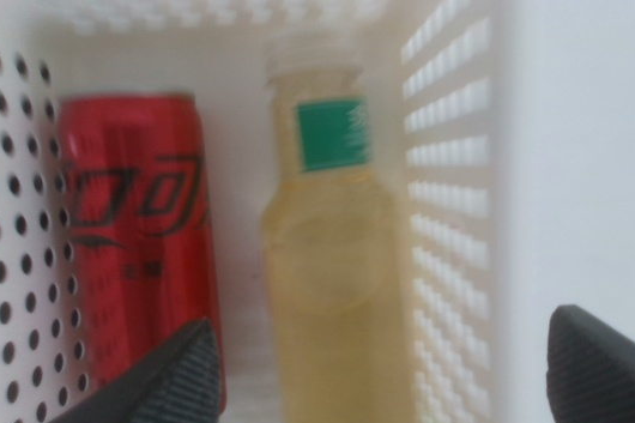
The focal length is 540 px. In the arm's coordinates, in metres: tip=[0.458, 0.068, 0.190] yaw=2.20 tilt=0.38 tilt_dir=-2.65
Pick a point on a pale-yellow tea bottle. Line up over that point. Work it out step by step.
Pale-yellow tea bottle: at (333, 264)
Spot straight below the gripper: (371, 291)
Error right in the picture ≈ -0.015 m
Error up in the picture ≈ 0.012 m
Picture right, in the arm's axes = (cos(yaw), sin(yaw)) = (cos(2.20), sin(2.20)) = (-0.589, 0.808)
Picture up, in the arm's axes = (-sin(yaw), cos(yaw)) = (-0.808, -0.589)
Move = error right · picture right + error up · picture up = -0.015 · (-0.589, 0.808) + 0.012 · (-0.808, -0.589) = (-0.001, -0.019) m
New position = tip + move = (0.458, 0.068) + (-0.001, -0.019) = (0.457, 0.049) m
Distance to move = √((-0.001)² + (-0.019)²) = 0.019 m
Lined up before moving (within 0.02 m)? 0.019 < 0.02, so yes
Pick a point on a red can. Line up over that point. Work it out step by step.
Red can: at (137, 228)
Spot straight below the gripper: (371, 291)
Error right in the picture ≈ -0.086 m
Error up in the picture ≈ 0.029 m
Picture right, in the arm's axes = (cos(yaw), sin(yaw)) = (cos(2.20), sin(2.20)) = (-0.589, 0.808)
Picture up, in the arm's axes = (-sin(yaw), cos(yaw)) = (-0.808, -0.589)
Move = error right · picture right + error up · picture up = -0.086 · (-0.589, 0.808) + 0.029 · (-0.808, -0.589) = (0.027, -0.087) m
New position = tip + move = (0.458, 0.068) + (0.027, -0.087) = (0.485, -0.019) m
Distance to move = √(0.027² + (-0.087)²) = 0.091 m
Lined up before moving (within 0.02 m)? 0.091 ≥ 0.02, so no
